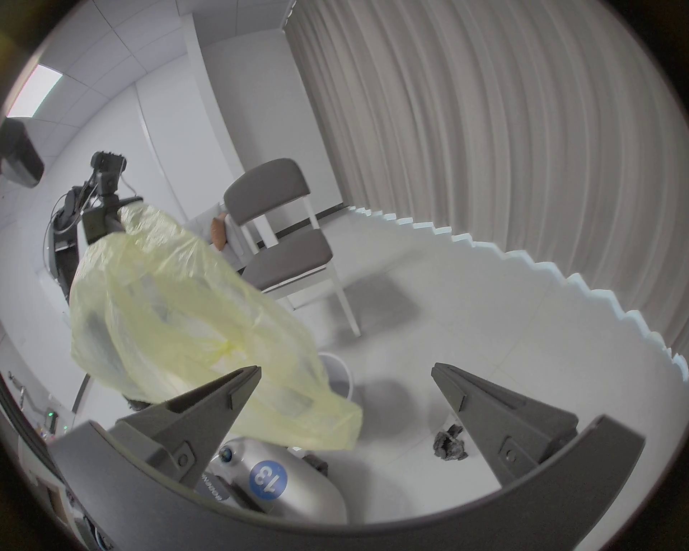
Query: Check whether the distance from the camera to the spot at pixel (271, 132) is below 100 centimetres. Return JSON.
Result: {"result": false}
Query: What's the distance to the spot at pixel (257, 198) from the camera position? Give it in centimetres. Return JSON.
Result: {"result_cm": 75.8}
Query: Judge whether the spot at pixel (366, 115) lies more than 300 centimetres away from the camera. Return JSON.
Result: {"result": false}
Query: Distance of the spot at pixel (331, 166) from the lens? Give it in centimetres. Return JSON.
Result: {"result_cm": 236.9}
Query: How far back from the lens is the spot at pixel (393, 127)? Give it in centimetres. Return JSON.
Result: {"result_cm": 121.0}
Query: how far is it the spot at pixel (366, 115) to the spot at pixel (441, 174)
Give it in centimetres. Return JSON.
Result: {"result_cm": 89.8}
